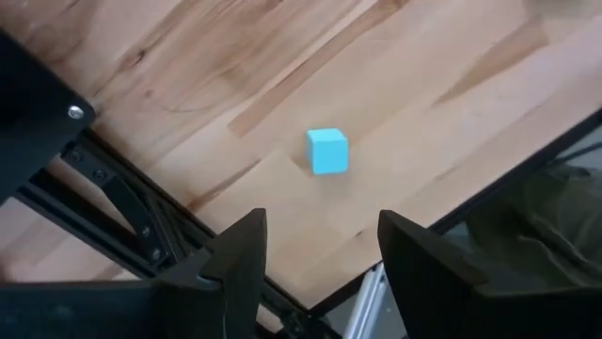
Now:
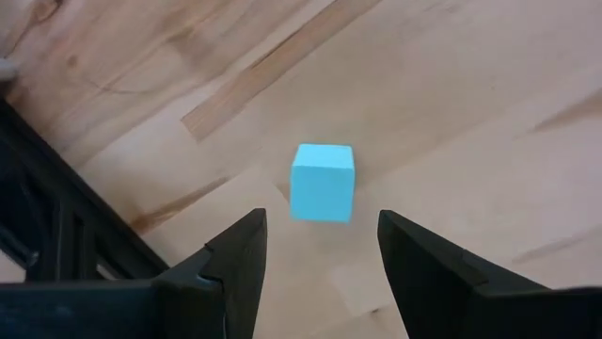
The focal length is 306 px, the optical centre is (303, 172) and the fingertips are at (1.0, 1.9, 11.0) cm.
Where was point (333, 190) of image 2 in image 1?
[338, 152]
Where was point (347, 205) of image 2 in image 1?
[344, 161]
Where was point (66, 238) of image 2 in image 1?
[161, 217]
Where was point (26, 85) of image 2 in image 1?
[110, 114]
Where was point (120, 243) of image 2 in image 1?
[185, 220]
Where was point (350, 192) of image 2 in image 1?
[346, 153]
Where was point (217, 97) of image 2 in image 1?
[253, 107]
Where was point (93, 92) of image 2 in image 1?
[163, 114]
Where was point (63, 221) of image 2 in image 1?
[153, 206]
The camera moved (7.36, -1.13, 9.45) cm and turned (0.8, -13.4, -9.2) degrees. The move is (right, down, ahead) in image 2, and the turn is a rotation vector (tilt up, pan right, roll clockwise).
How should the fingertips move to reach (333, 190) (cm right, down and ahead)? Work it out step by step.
Match in image 1: (338, 152)
Lens distortion: small
With the camera's turn undone = (338, 152) rotated by (-0.8, 13.4, 9.2) degrees = (416, 167)
Disparity in x = 416 - 333 = 83 px
Pixels from centre = 416 - 303 = 113 px
Depth = (focal length · move right - pixels from centre · move ahead) / disparity = (306 · 7.36 - 113 · 9.45) / 83 = (2252.16 - 1067.85) / 83 = 1184.31 / 83 = 14.3 cm
Right of the camera = (x - centre x) · depth / focal length = (333 - 303) · 14.3 / 306 = 1.4 cm
Down from the camera = (y - centre y) · depth / focal length = (190 - 172) · 14.3 / 306 = 0.8 cm
From the fingertips = (right, down, depth) - fingertips = (1.4, 0.8, 14.3) - (1.0, 1.9, 11.0) = (0.4, -1.1, 3.3) cm
Is that point where the fingertips would close? no
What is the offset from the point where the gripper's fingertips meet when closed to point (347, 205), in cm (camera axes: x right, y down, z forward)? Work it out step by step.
Match in image 1: (344, 161)
Lens distortion: small
With the camera's turn undone = (344, 161) rotated by (-0.8, 13.4, 9.2) degrees = (421, 178)
Disparity in x = 421 - 347 = 74 px
Pixels from centre = 421 - 303 = 118 px
Depth = (focal length · move right - pixels from centre · move ahead) / disparity = (306 · 7.36 - 118 · 9.45) / 74 = (2252.16 - 1115.1) / 74 = 1137.06 / 74 = 15.4 cm
Right of the camera = (x - centre x) · depth / focal length = (347 - 303) · 15.4 / 306 = 2.2 cm
Down from the camera = (y - centre y) · depth / focal length = (205 - 172) · 15.4 / 306 = 1.7 cm
From the fingertips = (right, down, depth) - fingertips = (2.2, 1.7, 15.4) - (1.0, 1.9, 11.0) = (1.2, -0.2, 4.4) cm
Is that point where the fingertips would close? no
